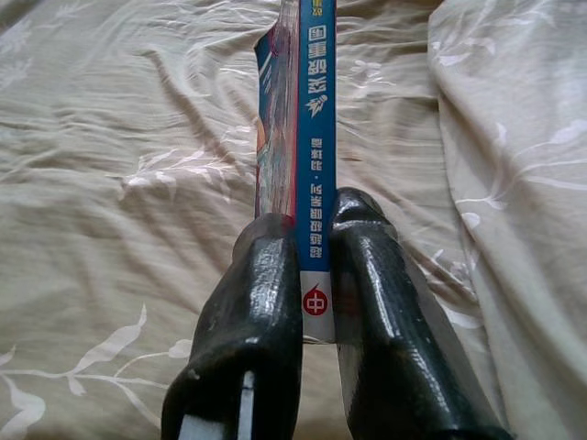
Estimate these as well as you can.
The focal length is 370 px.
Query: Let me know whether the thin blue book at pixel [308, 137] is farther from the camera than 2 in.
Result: Yes.
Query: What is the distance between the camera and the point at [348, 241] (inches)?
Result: 3.0 in.
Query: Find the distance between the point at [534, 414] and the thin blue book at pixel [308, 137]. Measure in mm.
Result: 257 mm.
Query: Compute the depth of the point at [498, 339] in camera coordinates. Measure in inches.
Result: 10.6 in.
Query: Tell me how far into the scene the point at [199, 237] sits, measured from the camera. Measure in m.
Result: 0.346 m.
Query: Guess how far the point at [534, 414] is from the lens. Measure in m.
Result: 0.234 m.
